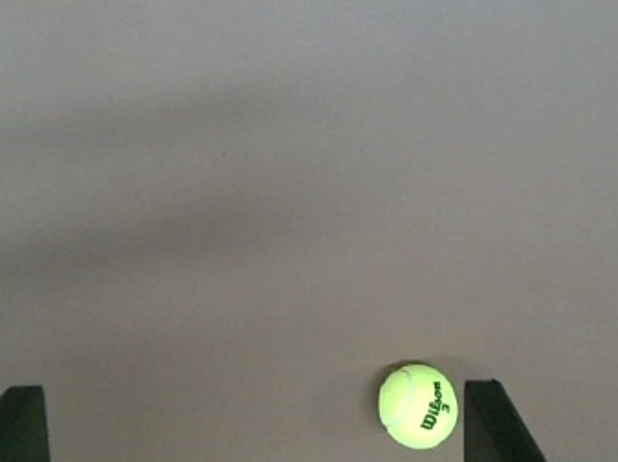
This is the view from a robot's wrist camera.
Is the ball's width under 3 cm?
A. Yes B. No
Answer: B
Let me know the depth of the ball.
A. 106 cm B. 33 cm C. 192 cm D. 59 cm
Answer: D
